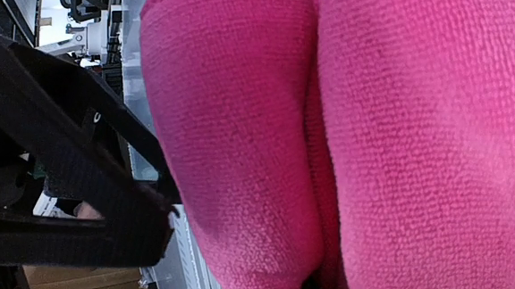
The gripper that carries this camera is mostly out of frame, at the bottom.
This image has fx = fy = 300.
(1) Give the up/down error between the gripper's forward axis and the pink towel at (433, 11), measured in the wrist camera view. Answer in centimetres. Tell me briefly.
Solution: A correction of 8.7 cm up.
